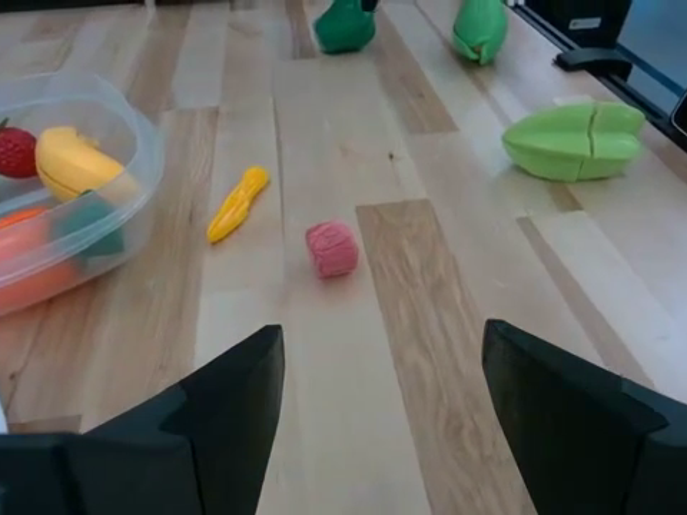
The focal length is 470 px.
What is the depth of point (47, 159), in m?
0.264
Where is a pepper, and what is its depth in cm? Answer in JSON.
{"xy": [229, 216], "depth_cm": 26.9}
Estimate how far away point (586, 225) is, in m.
0.271
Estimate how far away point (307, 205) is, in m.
0.288
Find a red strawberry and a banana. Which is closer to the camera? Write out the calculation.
Red strawberry: pixel (5, 145), depth ≈ 28.6 cm
Banana: pixel (78, 169), depth ≈ 25.8 cm
Depths: 25.8 < 28.6
Closer to the camera: banana
